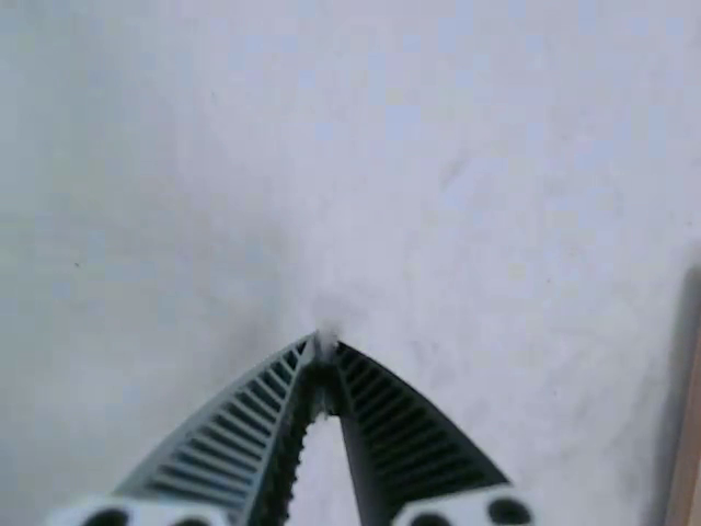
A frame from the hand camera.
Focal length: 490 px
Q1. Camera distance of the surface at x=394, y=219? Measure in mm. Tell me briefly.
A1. From the lens, the surface at x=394, y=219 is about 145 mm away.

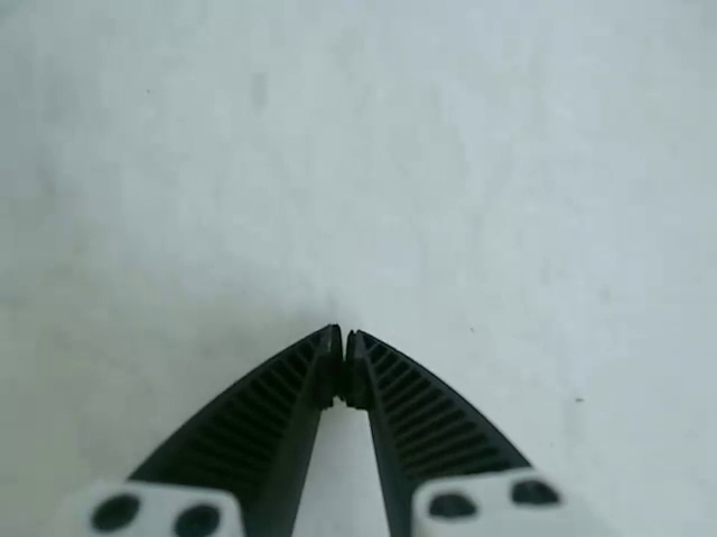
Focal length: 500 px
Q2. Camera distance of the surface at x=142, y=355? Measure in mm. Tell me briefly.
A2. From the lens, the surface at x=142, y=355 is about 130 mm away.

